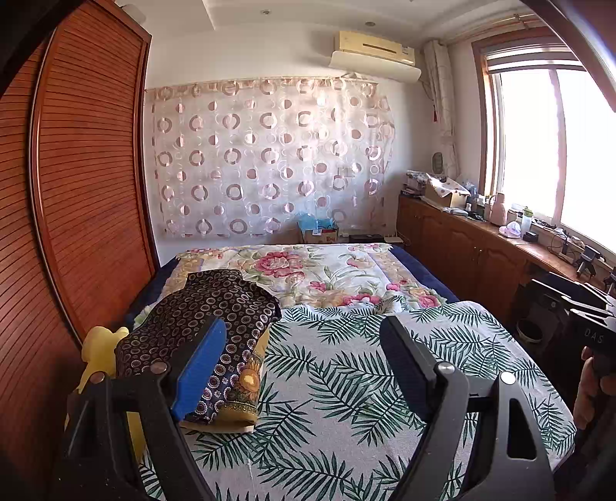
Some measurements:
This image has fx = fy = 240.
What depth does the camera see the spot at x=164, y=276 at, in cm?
106.9 centimeters

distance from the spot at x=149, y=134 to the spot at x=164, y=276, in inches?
57.7 inches

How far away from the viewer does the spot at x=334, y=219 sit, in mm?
2178 millimeters

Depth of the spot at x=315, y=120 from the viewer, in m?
1.794 meters

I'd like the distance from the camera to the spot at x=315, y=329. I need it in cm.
44.0 centimeters

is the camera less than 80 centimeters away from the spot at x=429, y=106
No

